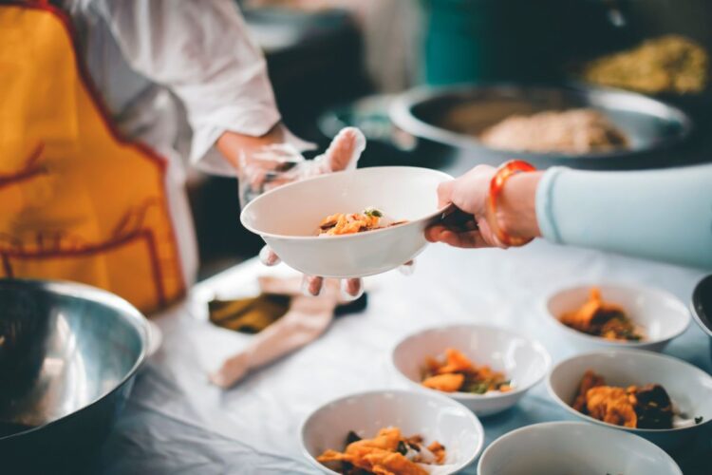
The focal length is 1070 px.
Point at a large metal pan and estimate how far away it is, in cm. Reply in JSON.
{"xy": [507, 101], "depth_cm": 167.2}
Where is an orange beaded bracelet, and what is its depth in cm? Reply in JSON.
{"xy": [496, 194], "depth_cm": 86.0}
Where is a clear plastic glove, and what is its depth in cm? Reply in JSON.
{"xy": [295, 169], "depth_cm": 102.6}
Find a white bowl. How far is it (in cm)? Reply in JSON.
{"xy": [348, 195], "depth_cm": 94.7}
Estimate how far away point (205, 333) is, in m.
1.15
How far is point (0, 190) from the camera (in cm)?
108.4
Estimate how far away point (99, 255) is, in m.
1.15
